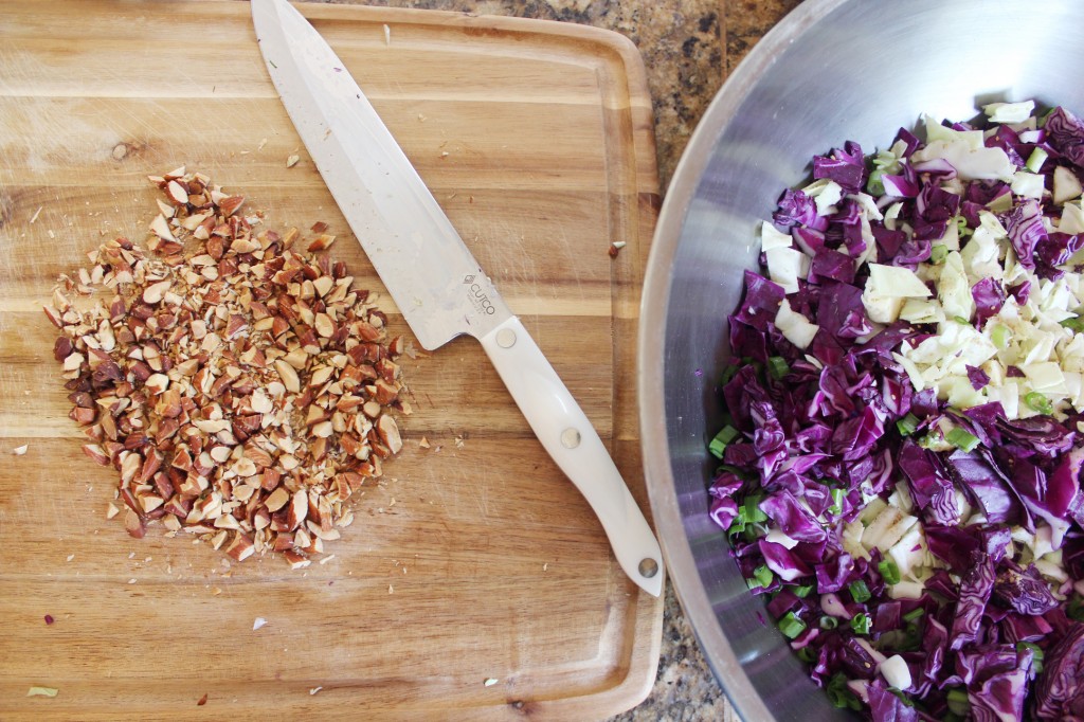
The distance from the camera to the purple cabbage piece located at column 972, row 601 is 37.5 cm.
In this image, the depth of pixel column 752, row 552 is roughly 40.1 cm.
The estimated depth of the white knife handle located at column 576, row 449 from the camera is 42.1 cm.
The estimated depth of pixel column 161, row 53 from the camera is 45.8 cm.
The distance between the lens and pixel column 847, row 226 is 41.8 cm.
